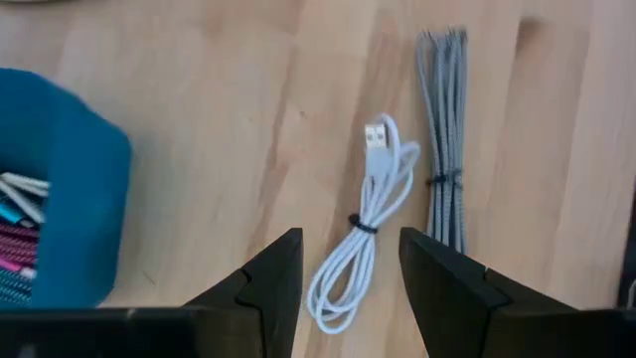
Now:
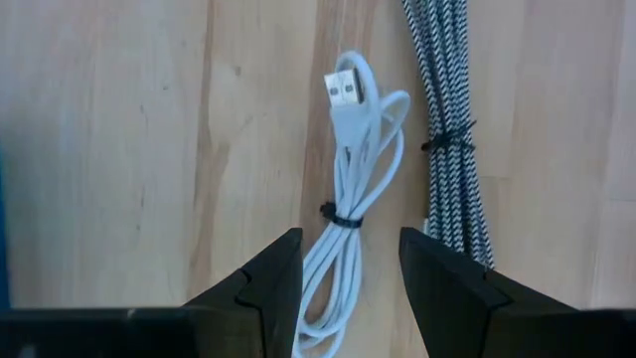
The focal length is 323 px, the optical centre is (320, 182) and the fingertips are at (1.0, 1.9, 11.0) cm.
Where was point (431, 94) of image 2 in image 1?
[436, 149]
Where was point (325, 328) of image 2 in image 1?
[343, 306]
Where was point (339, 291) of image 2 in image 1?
[355, 279]
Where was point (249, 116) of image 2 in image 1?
[306, 146]
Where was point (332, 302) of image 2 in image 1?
[349, 287]
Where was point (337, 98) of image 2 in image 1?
[371, 142]
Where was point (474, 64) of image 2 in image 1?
[468, 131]
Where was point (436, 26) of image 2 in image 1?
[443, 104]
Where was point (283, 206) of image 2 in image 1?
[321, 213]
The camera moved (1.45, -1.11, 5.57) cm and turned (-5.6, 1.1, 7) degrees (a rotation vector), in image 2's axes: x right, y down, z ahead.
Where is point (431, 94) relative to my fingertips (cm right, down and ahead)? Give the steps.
Match in image 1: (436, 149)
Lens distortion: small
Corrected for the turn = (436, 149) rotated by (5.6, -1.1, -7) degrees = (424, 103)
Parallax in y = 103 - 94 = 9 px, too small to triangulate
Depth by eye: about 13.1 cm
Right of the camera = (x - centre x) * depth / focal length = (431 - 320) * 13.1 / 323 = 4.5 cm
Down from the camera = (y - centre y) * depth / focal length = (94 - 182) * 13.1 / 323 = -3.6 cm
Offset = (right, down, depth) - fingertips = (4.5, -3.6, 13.1) - (1.0, 1.9, 11.0) = (3.5, -5.5, 2.1) cm
Between the fingers? no
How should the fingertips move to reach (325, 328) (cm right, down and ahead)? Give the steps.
Match in image 1: (343, 306)
Lens distortion: small
Corrected for the turn = (343, 306) rotated by (5.6, -1.1, -7) degrees = (349, 268)
Parallax in y = 268 - 328 = -60 px
Pixels from centre = 268 - 182 = 86 px
Depth = (focal length * move down - pixels from centre * move ahead) / parallax = (323 * (-1.11) - 86 * 5.57) / (-60) = (-358.53 - 479.02) / (-60) = -837.55 / (-60) = 14.0 cm
Right of the camera = (x - centre x) * depth / focal length = (325 - 320) * 14.0 / 323 = 0.2 cm
Down from the camera = (y - centre y) * depth / focal length = (328 - 182) * 14.0 / 323 = 6.3 cm
Offset = (right, down, depth) - fingertips = (0.2, 6.3, 14.0) - (1.0, 1.9, 11.0) = (-0.8, 4.4, 3.0) cm
Between the fingers? no
